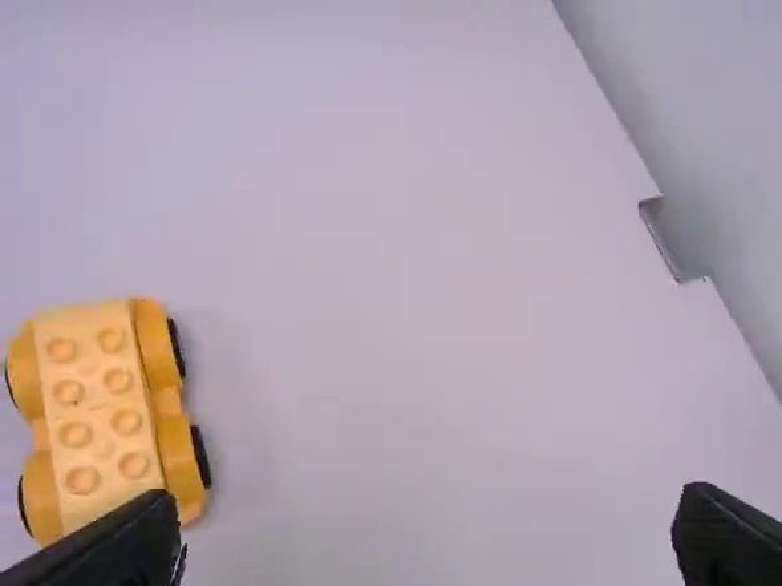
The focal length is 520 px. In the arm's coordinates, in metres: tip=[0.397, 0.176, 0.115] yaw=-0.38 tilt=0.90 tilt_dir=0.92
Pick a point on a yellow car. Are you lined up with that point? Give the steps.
Yellow car: at (96, 371)
Spot straight below the gripper: (321, 533)
Error right in the picture: about -0.092 m
Error up in the picture: about 0.055 m
Picture right, in the arm's axes = (cos(yaw), sin(yaw)) = (cos(-0.38), sin(-0.38)) = (0.929, -0.371)
Picture up, in the arm's axes = (-sin(yaw), cos(yaw)) = (0.371, 0.929)
Move = error right * picture right + error up * picture up = -0.092 * (0.929, -0.371) + 0.055 * (0.371, 0.929) = (-0.065, 0.085) m
Target = tip + move = (0.397, 0.176) + (-0.065, 0.085) = (0.332, 0.261) m
Distance to move = sqrt((-0.065)^2 + 0.085^2) = 0.107 m
Lined up (within 0.02 m)? 0.107 >= 0.02, so no
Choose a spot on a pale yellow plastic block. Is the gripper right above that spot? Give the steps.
Pale yellow plastic block: at (98, 417)
Spot straight below the gripper: (321, 533)
Error right in the picture: about -0.087 m
Error up in the picture: about 0.038 m
Picture right, in the arm's axes = (cos(yaw), sin(yaw)) = (cos(-0.38), sin(-0.38)) = (0.929, -0.371)
Picture up, in the arm's axes = (-sin(yaw), cos(yaw)) = (0.371, 0.929)
Move = error right * picture right + error up * picture up = -0.087 * (0.929, -0.371) + 0.038 * (0.371, 0.929) = (-0.067, 0.068) m
Target = tip + move = (0.397, 0.176) + (-0.067, 0.068) = (0.330, 0.244) m
Distance to move = sqrt((-0.067)^2 + 0.068^2) = 0.095 m
Lined up (within 0.02 m)? 0.095 >= 0.02, so no
